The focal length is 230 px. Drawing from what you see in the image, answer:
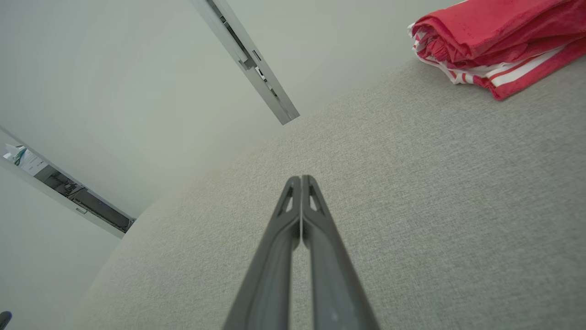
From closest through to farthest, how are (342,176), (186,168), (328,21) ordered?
(342,176), (328,21), (186,168)

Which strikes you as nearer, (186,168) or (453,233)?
(453,233)

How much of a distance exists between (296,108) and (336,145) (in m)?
0.53

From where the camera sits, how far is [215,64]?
2.390ft

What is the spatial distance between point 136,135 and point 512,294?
1105 mm

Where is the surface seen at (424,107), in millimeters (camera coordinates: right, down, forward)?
(156, -68, 268)

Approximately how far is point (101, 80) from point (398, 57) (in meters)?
0.99

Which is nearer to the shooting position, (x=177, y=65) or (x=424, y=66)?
(x=424, y=66)

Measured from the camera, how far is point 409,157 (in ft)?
0.75

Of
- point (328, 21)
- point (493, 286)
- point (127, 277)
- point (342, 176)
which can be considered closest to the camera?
point (493, 286)

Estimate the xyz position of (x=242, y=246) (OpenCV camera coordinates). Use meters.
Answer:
(-0.061, 0.100, 0.275)

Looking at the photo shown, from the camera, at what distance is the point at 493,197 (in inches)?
6.47

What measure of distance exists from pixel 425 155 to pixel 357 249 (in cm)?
11.3

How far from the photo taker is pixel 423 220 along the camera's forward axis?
182 millimetres

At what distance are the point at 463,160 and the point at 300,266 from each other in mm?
174

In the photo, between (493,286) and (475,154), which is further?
(475,154)

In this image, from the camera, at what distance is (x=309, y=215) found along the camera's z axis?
8.1cm

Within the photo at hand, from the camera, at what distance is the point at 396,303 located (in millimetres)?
158

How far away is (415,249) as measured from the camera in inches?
6.76

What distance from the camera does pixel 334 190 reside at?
0.25 m

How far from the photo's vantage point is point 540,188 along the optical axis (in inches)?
5.94

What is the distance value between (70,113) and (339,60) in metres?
1.03

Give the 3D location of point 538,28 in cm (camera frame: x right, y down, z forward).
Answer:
(21.9, -12.2, 18.8)
